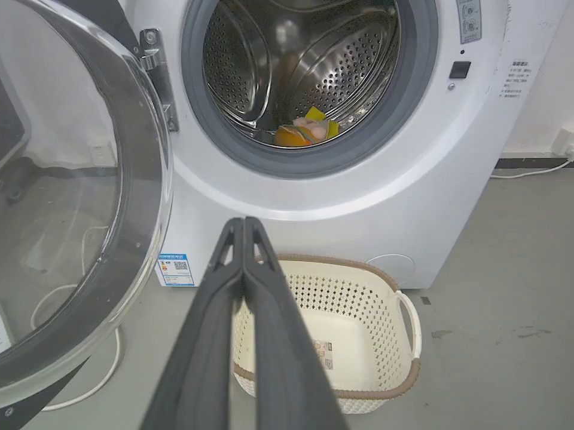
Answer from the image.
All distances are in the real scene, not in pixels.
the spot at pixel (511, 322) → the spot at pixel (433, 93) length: 54 cm
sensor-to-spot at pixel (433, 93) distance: 44 cm
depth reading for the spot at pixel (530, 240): 87 cm
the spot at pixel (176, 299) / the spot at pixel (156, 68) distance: 51 cm
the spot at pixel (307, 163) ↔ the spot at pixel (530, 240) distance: 75 cm
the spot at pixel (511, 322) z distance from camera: 68 cm
